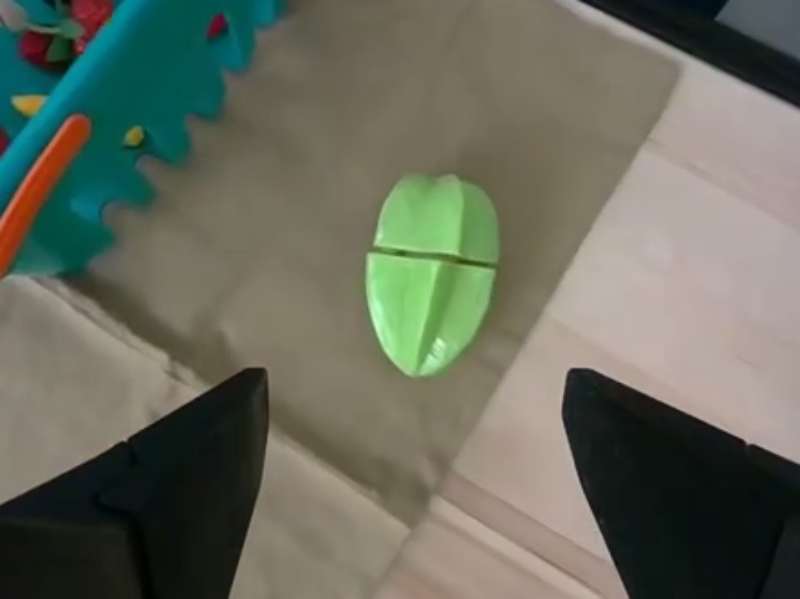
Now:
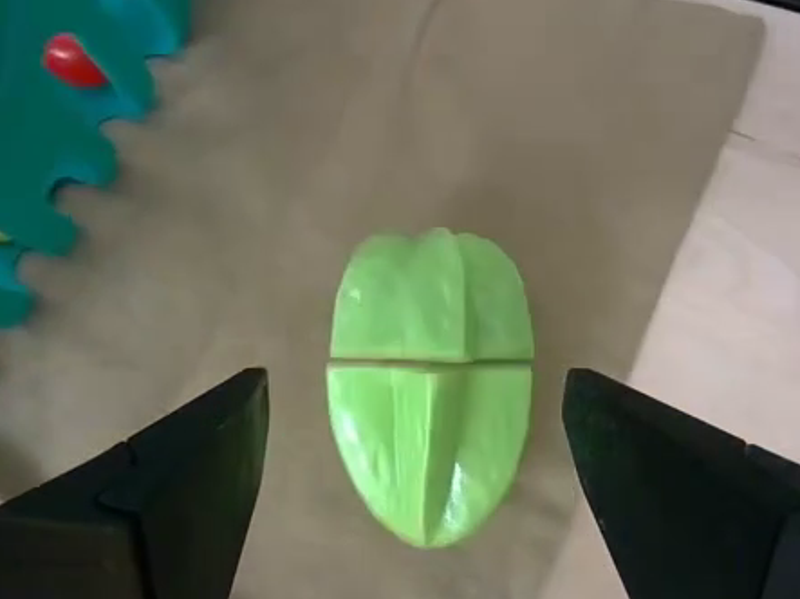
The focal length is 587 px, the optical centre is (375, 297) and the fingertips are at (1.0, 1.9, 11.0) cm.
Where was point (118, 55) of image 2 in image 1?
[243, 24]
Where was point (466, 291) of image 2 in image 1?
[462, 217]
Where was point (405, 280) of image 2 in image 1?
[425, 205]
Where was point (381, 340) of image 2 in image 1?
[406, 240]
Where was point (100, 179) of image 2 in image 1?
[213, 111]
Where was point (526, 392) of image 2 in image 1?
[489, 285]
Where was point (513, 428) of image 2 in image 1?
[479, 306]
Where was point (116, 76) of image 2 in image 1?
[238, 39]
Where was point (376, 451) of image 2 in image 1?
[392, 310]
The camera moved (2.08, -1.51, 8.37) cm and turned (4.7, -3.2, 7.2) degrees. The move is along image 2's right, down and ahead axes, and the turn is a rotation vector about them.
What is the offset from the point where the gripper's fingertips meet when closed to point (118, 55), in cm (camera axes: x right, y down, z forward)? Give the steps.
Match in image 1: (243, 24)
Lens distortion: small
Without the rotation = (243, 24) rotated by (-4.7, 3.2, -7.2) degrees = (252, 99)
Shift in x = 252 − 118 = 134 px
Pixels from centre = 252 − 375 = -123 px
Depth = (focal length × move right − pixels from centre × move ahead) / shift = (587 × 2.08 − (-123) × 8.37) / 134 = (1220.96 − (-1029.51)) / 134 = 2250.47 / 134 = 16.8 cm
Right of the camera ≈ -7.5 cm
Down from the camera ≈ -7.0 cm
Offset = (right, down, depth) − fingertips = (-7.5, -7.0, 16.8) − (1.0, 1.9, 11.0) = (-8.5, -8.9, 5.8) cm
Between the fingers? no
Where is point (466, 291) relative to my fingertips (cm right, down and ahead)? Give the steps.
Match in image 1: (462, 217)
Lens distortion: small
Without the rotation = (462, 217) rotated by (-4.7, 3.2, -7.2) degrees = (487, 253)
Shift in y = 253 − 291 = -38 px
Pixels from centre = 253 − 297 = -44 px
Depth = (focal length × move down − pixels from centre × move ahead) / shift = (587 × (-1.51) − (-44) × 8.37) / (-38) = (-886.37 − (-368.28)) / (-38) = -518.09 / (-38) = 13.6 cm
Right of the camera = (x − centre x) × depth / focal length = (466 − 375) × 13.6 / 587 = 2.1 cm
Down from the camera = (y − centre y) × depth / focal length = (291 − 297) × 13.6 / 587 = -0.1 cm
Offset = (right, down, depth) − fingertips = (2.1, -0.1, 13.6) − (1.0, 1.9, 11.0) = (1.1, -2.0, 2.6) cm
Between the fingers? no
